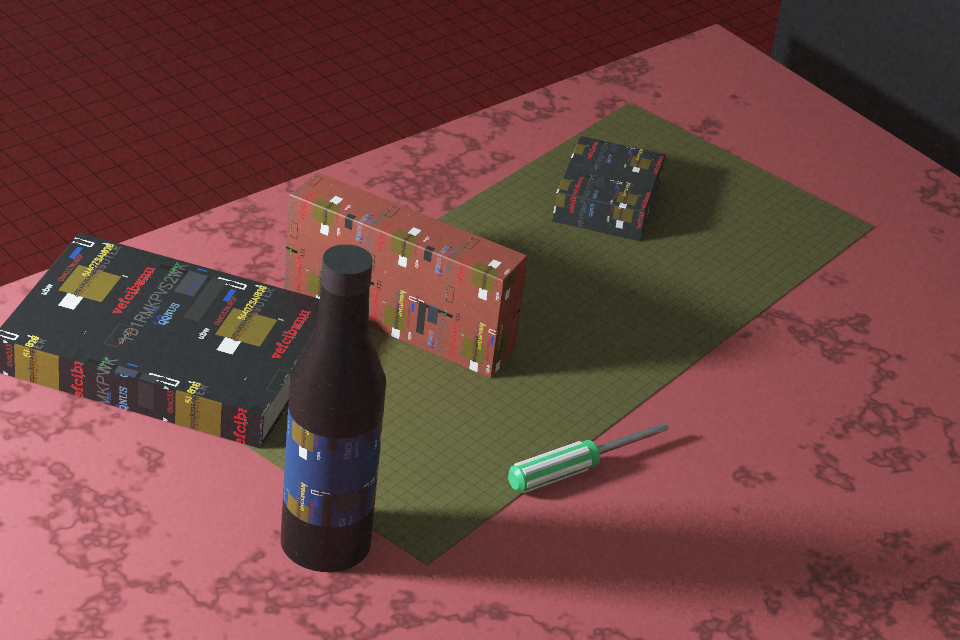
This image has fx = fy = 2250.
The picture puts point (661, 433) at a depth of 5.3 ft.
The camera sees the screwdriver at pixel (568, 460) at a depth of 5.1 ft.
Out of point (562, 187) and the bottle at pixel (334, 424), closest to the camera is the bottle at pixel (334, 424).
